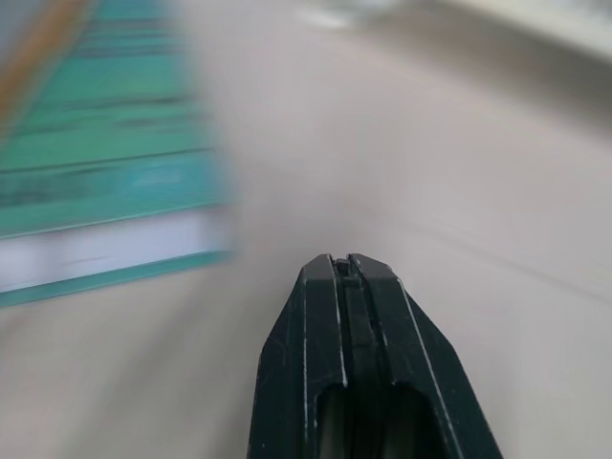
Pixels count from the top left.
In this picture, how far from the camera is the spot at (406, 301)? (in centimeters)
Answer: 6.9 cm
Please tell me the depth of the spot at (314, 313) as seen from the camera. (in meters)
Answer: 0.066 m
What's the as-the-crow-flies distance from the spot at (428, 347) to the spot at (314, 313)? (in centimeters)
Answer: 2.0 cm
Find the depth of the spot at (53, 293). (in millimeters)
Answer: 124 mm
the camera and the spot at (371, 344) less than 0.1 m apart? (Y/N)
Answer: Y
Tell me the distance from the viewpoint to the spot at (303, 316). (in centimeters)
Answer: 6.6 cm
